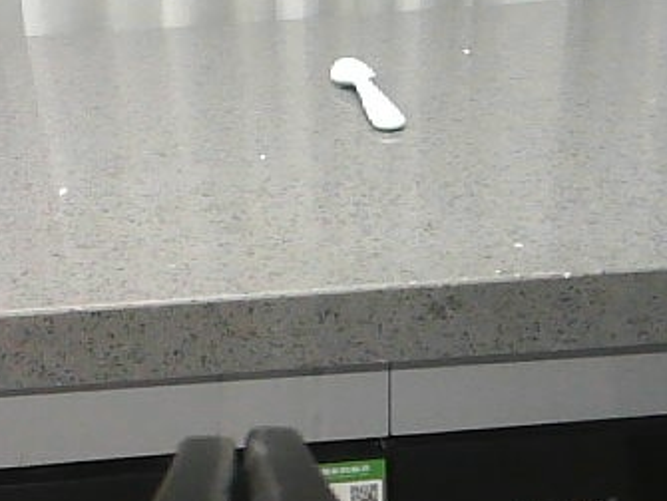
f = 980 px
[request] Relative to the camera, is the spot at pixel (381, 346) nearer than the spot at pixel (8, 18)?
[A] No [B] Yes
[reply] [B] Yes
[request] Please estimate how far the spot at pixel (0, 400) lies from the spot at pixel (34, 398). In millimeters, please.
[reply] 16 mm
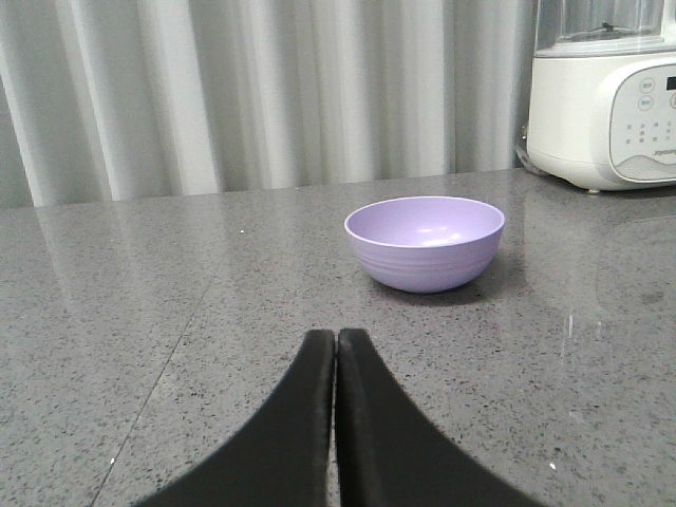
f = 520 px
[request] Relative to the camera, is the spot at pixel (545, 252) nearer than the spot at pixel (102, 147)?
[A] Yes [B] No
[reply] [A] Yes
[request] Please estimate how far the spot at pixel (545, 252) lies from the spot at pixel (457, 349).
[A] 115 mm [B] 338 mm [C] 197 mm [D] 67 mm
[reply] [C] 197 mm
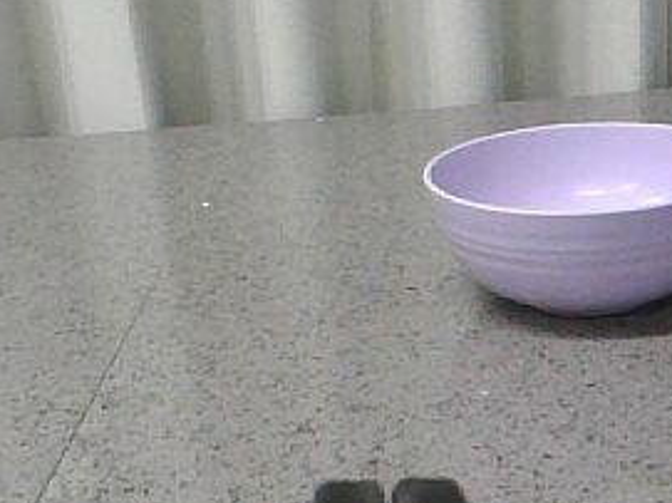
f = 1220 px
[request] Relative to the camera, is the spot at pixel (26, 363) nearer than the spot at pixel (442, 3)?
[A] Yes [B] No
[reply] [A] Yes
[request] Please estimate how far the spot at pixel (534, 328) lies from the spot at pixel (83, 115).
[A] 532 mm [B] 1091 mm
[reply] [A] 532 mm
